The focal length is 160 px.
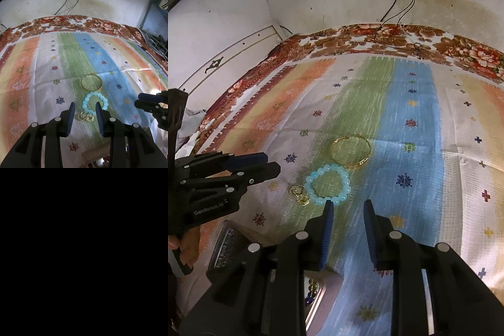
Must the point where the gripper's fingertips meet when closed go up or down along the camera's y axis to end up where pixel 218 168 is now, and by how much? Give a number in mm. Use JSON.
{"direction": "up", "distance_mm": 35}

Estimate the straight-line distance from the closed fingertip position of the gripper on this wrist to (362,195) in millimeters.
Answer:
82

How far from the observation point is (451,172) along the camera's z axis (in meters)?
0.188

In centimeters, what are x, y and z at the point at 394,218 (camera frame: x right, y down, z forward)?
(7.2, 6.3, 17.9)

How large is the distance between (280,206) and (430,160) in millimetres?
237

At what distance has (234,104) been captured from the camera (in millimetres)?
506

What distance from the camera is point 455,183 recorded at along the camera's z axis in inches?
7.01

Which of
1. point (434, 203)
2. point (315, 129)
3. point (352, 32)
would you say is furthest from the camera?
point (352, 32)

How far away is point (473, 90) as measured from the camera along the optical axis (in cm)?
28.2

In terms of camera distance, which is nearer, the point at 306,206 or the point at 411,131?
the point at 306,206

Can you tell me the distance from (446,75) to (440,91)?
13.3 centimetres

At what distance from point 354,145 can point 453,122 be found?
0.661 feet

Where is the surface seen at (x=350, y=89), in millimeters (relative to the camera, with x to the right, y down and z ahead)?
(32, -193, 354)

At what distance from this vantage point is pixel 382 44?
1.778ft

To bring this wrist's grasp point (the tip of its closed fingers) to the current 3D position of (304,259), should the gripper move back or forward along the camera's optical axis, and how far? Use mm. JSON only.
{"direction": "back", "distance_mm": 61}

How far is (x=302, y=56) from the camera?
627mm

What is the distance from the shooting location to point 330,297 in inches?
4.68

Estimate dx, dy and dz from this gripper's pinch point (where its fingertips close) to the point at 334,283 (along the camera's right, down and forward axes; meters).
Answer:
(-0.016, 0.087, 0.008)

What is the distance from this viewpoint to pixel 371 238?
8.5 centimetres

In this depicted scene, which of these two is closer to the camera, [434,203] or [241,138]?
[434,203]

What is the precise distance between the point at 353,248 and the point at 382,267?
11.6 cm

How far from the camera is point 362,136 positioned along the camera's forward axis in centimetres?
26.3

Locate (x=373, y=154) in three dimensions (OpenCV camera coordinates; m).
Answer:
(0.057, -0.021, 0.238)

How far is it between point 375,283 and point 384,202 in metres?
0.104

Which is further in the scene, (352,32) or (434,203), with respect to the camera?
(352,32)

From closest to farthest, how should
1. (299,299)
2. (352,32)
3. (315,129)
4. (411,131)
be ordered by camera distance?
(299,299) → (411,131) → (315,129) → (352,32)
